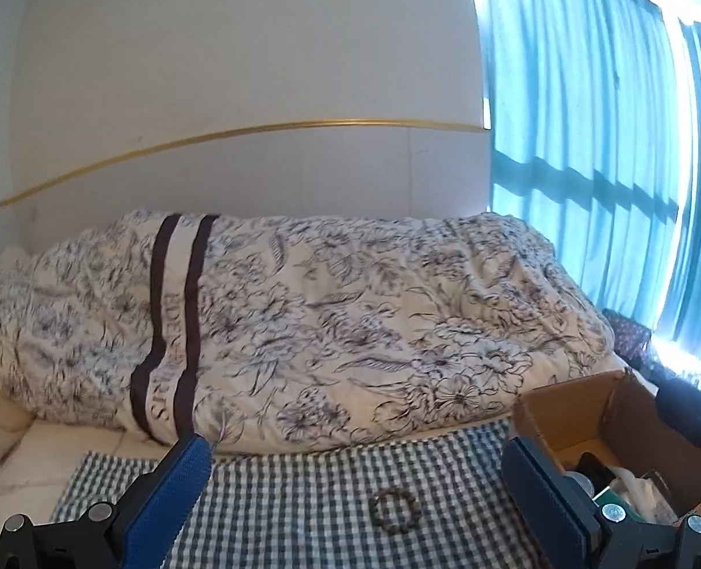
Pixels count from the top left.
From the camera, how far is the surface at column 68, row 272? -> 70.0 centimetres.
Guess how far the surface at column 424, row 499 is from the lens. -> 43.7 centimetres.
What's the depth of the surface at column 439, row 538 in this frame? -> 36.7 centimetres.
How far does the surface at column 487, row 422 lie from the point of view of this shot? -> 56.2 centimetres.
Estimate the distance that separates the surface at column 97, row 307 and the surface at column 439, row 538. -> 85.6 centimetres.
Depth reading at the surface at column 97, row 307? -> 70.1 centimetres.
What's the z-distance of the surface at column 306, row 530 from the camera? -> 39.5 centimetres.
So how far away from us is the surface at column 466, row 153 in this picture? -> 126.6 centimetres.
